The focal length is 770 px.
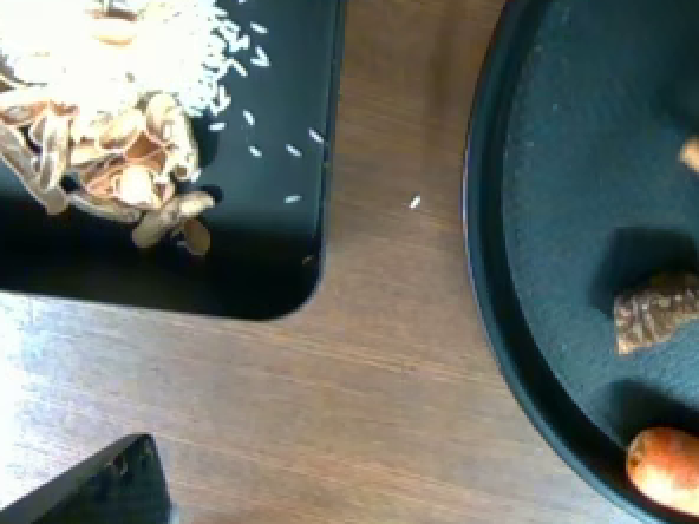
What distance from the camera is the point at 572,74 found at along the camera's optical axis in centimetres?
28.5

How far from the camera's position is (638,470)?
0.329 metres

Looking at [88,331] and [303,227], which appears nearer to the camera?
[303,227]

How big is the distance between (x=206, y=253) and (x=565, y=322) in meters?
0.154

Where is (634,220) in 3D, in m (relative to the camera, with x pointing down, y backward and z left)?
(-0.017, -0.304, -0.118)

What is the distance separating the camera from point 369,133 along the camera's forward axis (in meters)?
0.309

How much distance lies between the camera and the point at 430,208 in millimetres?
317

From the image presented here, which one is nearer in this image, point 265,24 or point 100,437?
point 265,24

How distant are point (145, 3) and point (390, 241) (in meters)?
0.130

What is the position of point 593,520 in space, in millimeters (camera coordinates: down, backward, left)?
(125, -363, -118)

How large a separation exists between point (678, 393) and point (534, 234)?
102mm

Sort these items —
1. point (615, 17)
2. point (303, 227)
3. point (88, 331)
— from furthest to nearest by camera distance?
1. point (88, 331)
2. point (303, 227)
3. point (615, 17)

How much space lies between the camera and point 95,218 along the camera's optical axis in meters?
0.335

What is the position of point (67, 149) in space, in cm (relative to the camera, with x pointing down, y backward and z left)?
(-4.4, -31.6, 10.5)

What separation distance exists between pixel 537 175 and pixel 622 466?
143mm

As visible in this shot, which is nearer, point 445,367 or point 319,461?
point 445,367

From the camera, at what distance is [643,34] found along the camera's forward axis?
275mm

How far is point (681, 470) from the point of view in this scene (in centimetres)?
32.4

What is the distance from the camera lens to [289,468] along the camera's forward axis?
0.374m

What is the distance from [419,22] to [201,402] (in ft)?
0.638

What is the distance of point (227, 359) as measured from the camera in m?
0.357

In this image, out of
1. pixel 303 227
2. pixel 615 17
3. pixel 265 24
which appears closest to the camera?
pixel 615 17

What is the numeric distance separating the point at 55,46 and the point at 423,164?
142 mm
